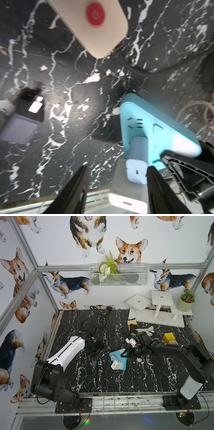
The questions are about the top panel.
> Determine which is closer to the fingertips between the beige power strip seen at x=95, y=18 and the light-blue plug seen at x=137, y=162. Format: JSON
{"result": "light-blue plug"}
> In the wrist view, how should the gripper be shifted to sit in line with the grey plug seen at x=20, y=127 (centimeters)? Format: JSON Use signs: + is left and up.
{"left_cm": 10, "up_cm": 1}
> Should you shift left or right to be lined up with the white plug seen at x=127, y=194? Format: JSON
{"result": "right"}
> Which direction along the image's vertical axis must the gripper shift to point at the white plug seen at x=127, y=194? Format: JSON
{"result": "down"}
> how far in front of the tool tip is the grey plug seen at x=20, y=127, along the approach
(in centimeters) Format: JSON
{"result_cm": 4}
